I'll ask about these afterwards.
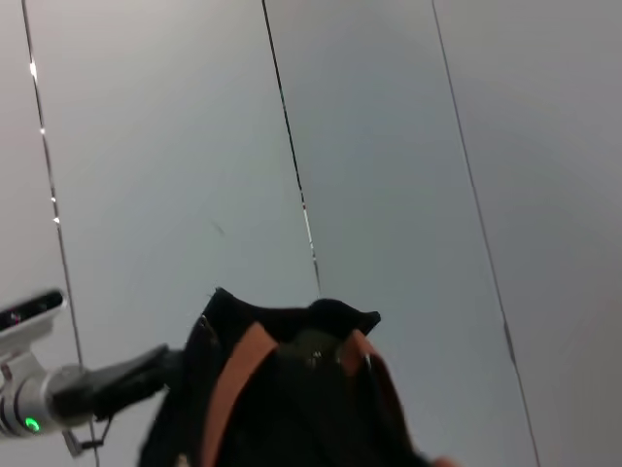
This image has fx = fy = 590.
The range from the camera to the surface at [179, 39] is 97.5 cm.
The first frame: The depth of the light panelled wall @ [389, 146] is 82.9 cm.
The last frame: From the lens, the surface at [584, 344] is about 61.3 cm away.
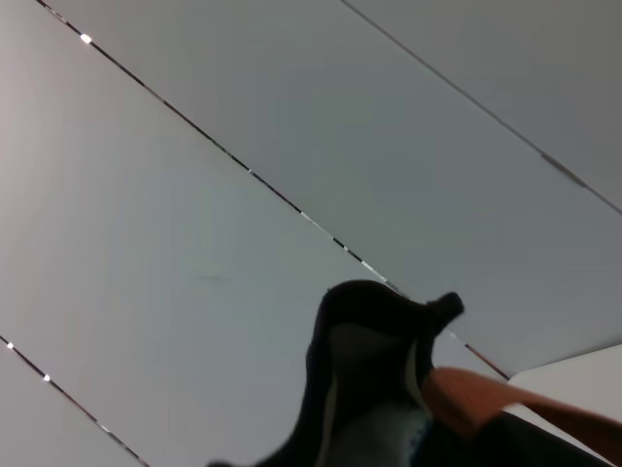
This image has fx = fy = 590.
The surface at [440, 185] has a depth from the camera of 65.0 cm.
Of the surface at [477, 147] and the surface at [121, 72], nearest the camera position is the surface at [477, 147].
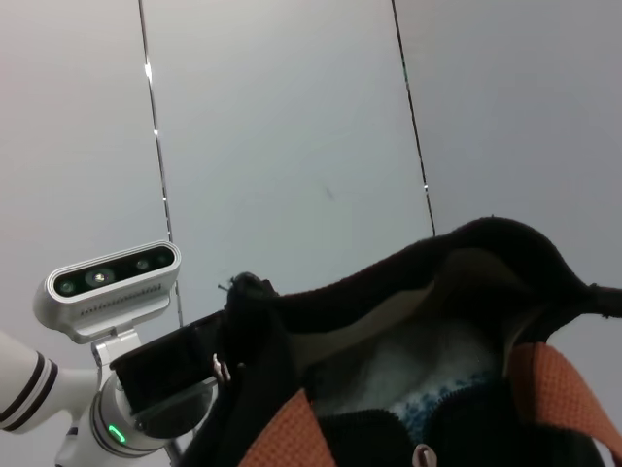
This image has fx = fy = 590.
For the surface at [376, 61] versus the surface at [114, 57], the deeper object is the surface at [376, 61].
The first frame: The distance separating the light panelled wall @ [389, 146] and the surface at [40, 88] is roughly 51.7 cm.
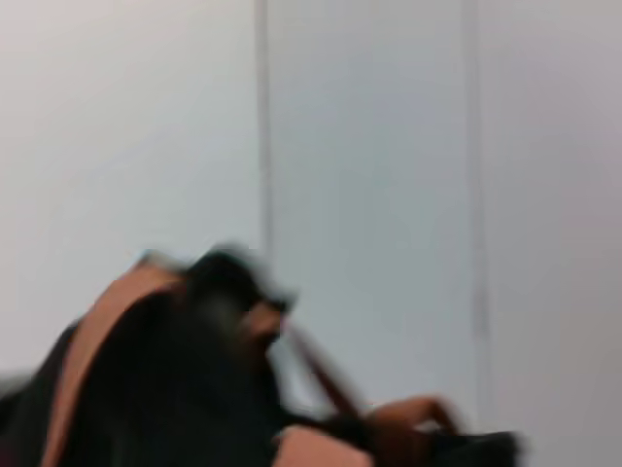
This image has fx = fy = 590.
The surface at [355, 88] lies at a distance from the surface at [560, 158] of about 29.7 cm.
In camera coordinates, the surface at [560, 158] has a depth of 53.3 cm.
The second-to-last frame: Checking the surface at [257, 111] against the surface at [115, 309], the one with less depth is the surface at [115, 309].
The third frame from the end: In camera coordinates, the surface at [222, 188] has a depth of 87.4 cm.
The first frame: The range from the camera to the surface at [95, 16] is 92.2 cm.
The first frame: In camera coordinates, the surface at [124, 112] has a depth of 92.0 cm.
